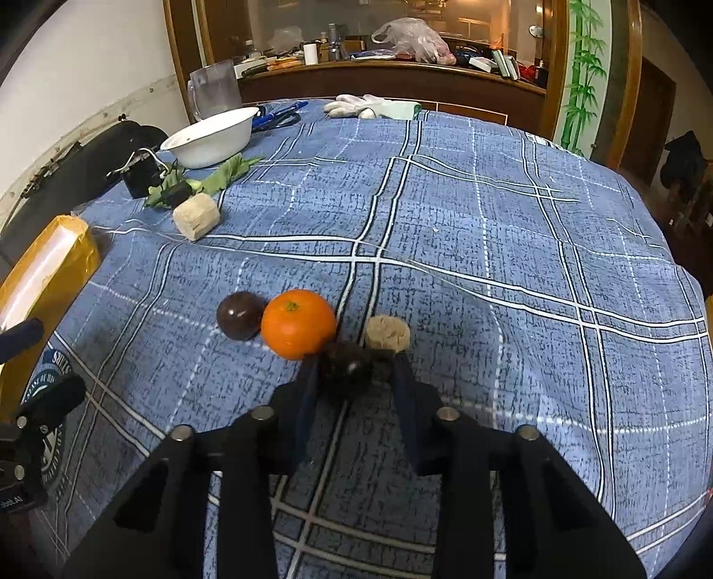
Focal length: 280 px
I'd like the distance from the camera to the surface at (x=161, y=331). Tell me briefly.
From the lens, the surface at (x=161, y=331) is about 14.7 cm away.
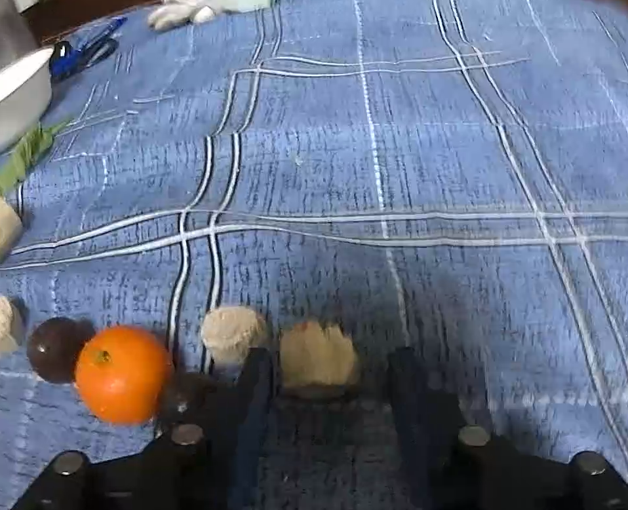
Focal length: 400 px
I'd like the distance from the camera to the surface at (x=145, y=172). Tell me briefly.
From the lens, the surface at (x=145, y=172) is about 21.2 cm away.
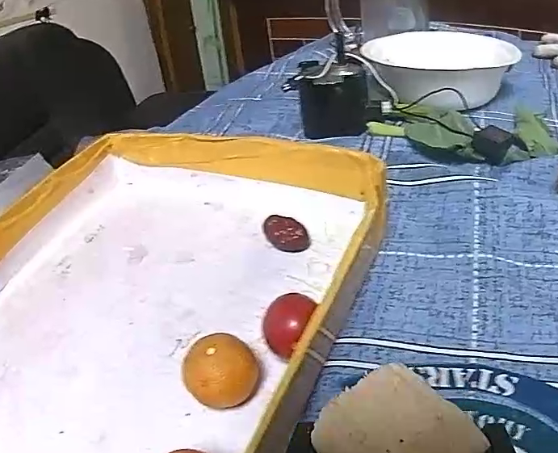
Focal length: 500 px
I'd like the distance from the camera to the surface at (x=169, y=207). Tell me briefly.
From the lens, the surface at (x=169, y=207) is about 34.9 cm away.
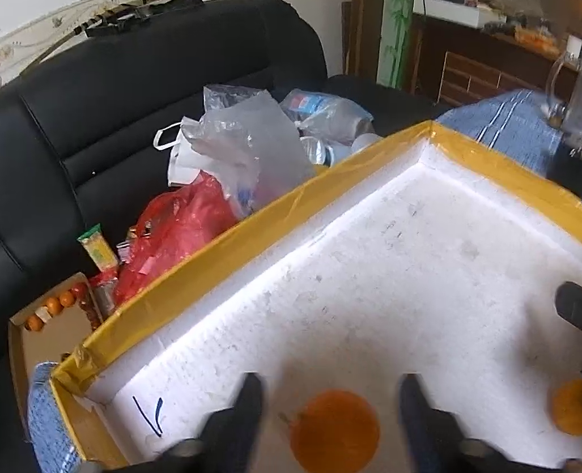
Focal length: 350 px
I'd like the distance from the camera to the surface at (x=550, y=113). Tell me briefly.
From the lens, the surface at (x=550, y=113) is about 41.8 cm away.
